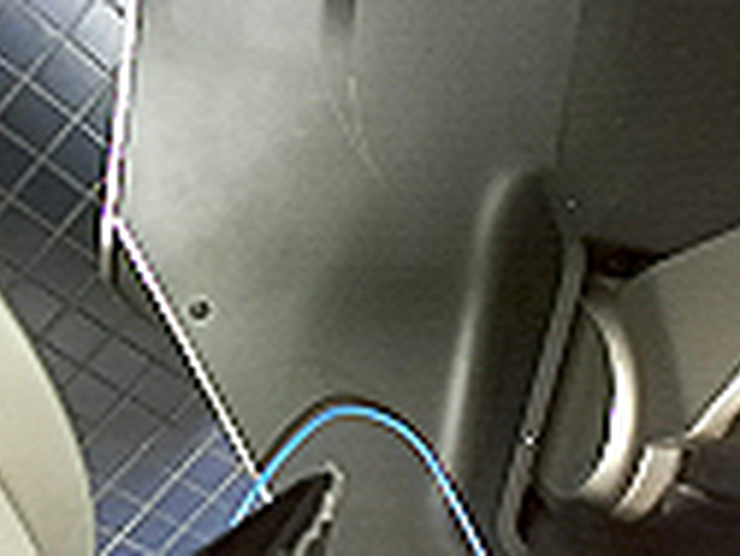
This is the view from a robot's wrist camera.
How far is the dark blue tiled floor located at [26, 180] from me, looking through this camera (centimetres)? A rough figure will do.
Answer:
54 cm.
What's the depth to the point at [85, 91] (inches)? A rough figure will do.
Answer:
21 in.
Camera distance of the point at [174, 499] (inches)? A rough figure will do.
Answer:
26 in.
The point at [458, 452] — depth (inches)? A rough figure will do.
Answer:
12 in.
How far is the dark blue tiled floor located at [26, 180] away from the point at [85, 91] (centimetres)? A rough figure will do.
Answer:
11 cm.
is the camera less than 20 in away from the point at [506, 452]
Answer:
Yes.
